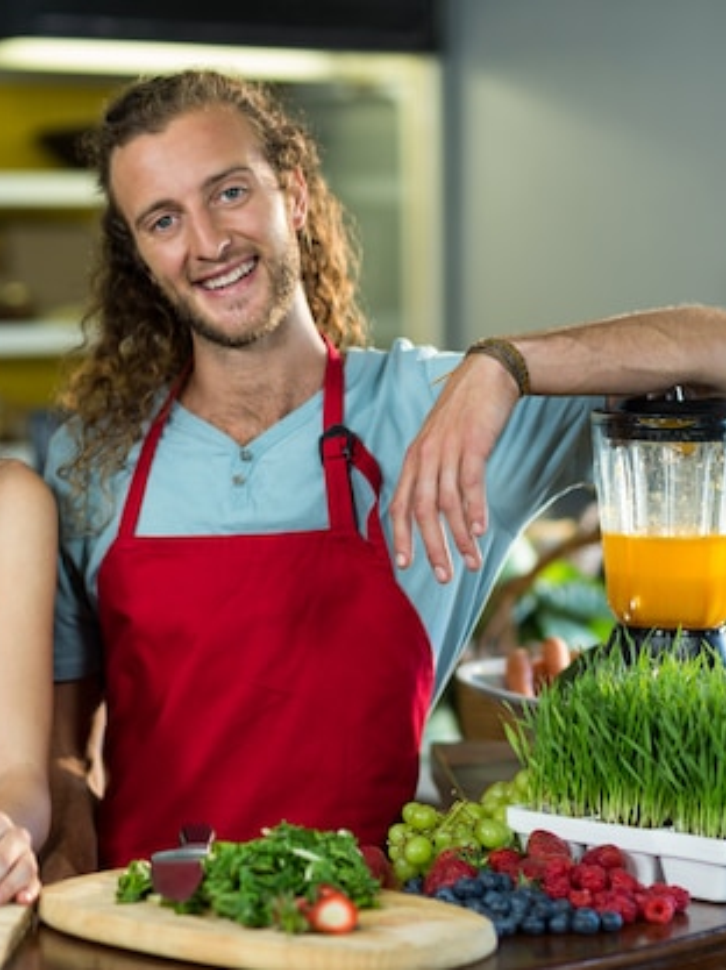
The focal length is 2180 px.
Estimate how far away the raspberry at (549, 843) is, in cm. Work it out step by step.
Endpoints: (526, 842), (573, 858)
True size: about 4.4 cm
Size in the image = sqrt((573 - 526)^2 + (858 - 842)^2) = 50 px
Distance = focal length * true size / size in the image = 2180 * 4.4 / 50 = 191.8 cm
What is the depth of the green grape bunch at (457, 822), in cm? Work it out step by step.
Endpoints: (386, 847), (527, 801)
True size: about 13.8 cm
Size in the image = sqrt((527 - 386)^2 + (847 - 801)^2) = 148 px
Distance = focal length * true size / size in the image = 2180 * 13.8 / 148 = 203.3 cm
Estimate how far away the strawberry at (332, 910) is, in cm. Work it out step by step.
Endpoints: (307, 911), (359, 911)
True size: about 4.2 cm
Size in the image = 359 - 307 = 52 px
Distance = focal length * true size / size in the image = 2180 * 4.2 / 52 = 176.1 cm
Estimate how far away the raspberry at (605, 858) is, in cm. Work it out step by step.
Endpoints: (581, 858), (627, 858)
True size: about 4.0 cm
Size in the image = 627 - 581 = 46 px
Distance = focal length * true size / size in the image = 2180 * 4.0 / 46 = 189.6 cm
